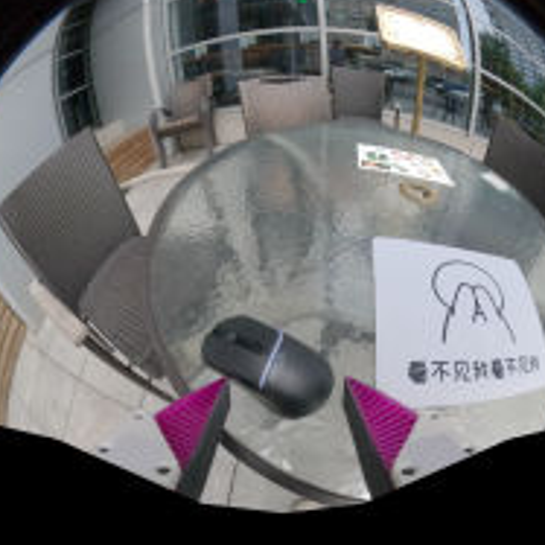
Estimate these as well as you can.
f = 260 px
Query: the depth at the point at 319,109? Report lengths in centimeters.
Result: 118.7 cm
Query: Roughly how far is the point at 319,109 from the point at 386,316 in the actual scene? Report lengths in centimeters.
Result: 135.4 cm
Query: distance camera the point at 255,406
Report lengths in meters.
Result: 0.193 m
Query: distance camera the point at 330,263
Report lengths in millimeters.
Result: 290 mm
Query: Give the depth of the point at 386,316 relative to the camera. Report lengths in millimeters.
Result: 234 mm
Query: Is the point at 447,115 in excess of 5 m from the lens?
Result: No
